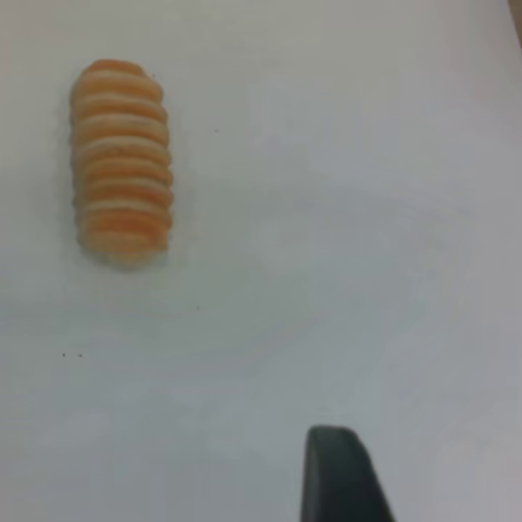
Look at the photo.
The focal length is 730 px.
In reality, the long bread is 6.4 cm wide.
As far as I can tell, the white counter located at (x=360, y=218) is 50.0 cm from the camera.
At its longest, the long bread measures roughly 14.4 cm.
As far as I can tell, the long bread is 45.6 cm from the camera.
